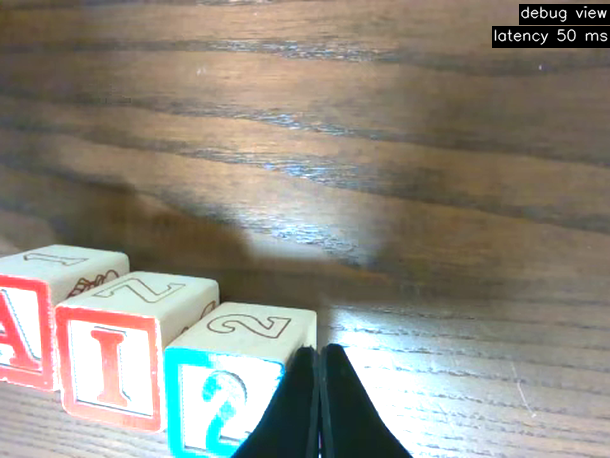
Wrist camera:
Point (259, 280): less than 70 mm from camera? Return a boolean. False
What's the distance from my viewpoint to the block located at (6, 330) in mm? 106 mm
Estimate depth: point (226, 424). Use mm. 93 mm
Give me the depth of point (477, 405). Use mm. 108 mm
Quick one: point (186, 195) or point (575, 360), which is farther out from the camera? Point (186, 195)
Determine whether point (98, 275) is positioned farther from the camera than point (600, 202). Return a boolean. True
